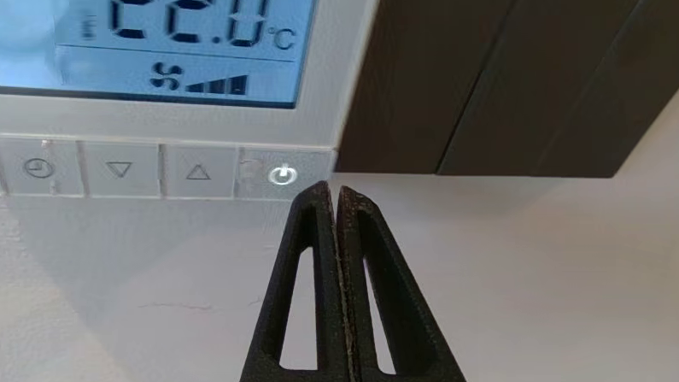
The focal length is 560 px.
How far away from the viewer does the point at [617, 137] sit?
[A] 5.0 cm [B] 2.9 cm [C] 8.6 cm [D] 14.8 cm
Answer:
D
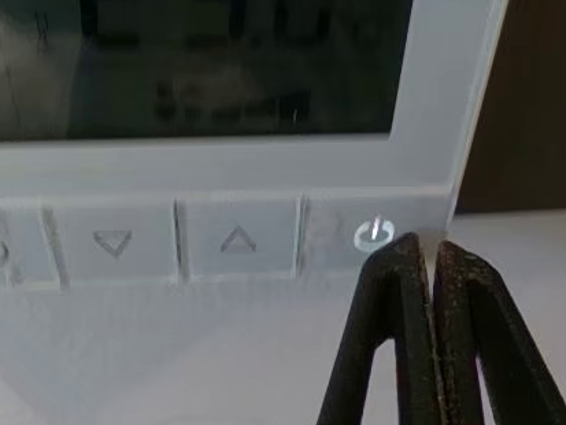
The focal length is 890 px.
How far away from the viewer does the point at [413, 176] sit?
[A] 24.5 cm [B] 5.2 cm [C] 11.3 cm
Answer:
C
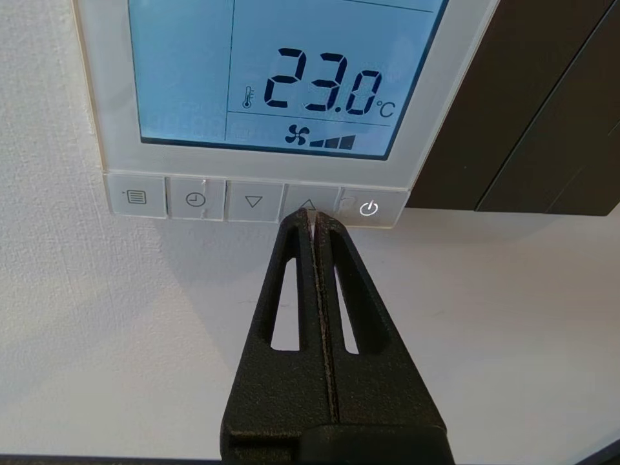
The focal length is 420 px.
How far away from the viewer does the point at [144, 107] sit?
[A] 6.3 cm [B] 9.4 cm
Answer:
B
